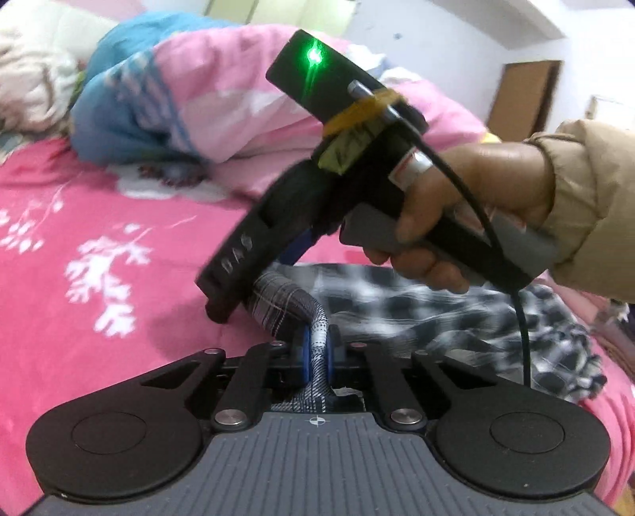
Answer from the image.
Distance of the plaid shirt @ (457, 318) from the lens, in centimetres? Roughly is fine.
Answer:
around 29 cm
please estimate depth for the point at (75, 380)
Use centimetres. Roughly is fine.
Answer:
around 11 cm
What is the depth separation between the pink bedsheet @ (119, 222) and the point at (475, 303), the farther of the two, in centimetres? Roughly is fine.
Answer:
around 6 cm
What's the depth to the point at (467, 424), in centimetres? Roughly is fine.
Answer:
around 6 cm
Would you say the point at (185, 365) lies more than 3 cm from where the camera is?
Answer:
yes
